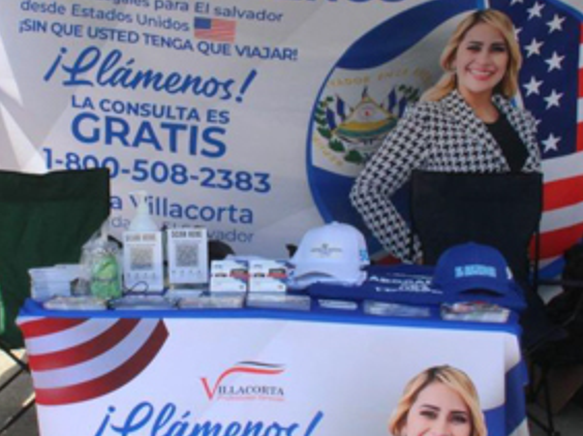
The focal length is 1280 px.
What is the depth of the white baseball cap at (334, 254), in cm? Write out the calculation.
Edge pixels: (290, 261), (369, 261)
Actual span ~ 24.3 cm
Apparent span = 369 - 290 = 79 px
Distance from the camera = focal length * actual span / apparent span = 1280 * 24.3 / 79 = 393.7 cm
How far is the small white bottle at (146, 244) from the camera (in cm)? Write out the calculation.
Edge pixels: (141, 195), (144, 294)
Actual span ~ 29.5 cm
Apparent span = sqrt((144 - 141)**2 + (294 - 195)**2) = 99 px
Distance from the camera = focal length * actual span / apparent span = 1280 * 29.5 / 99 = 381.4 cm
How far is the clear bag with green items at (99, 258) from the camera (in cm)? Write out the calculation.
Edge pixels: (104, 223), (108, 302)
Actual span ~ 23.0 cm
Apparent span = sqrt((108 - 104)**2 + (302 - 223)**2) = 79 px
Distance from the camera = focal length * actual span / apparent span = 1280 * 23.0 / 79 = 372.7 cm
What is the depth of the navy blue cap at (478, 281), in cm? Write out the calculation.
Edge pixels: (431, 279), (522, 291)
Actual span ~ 28.0 cm
Apparent span = sqrt((522 - 431)**2 + (291 - 279)**2) = 92 px
Distance from the camera = focal length * actual span / apparent span = 1280 * 28.0 / 92 = 389.6 cm
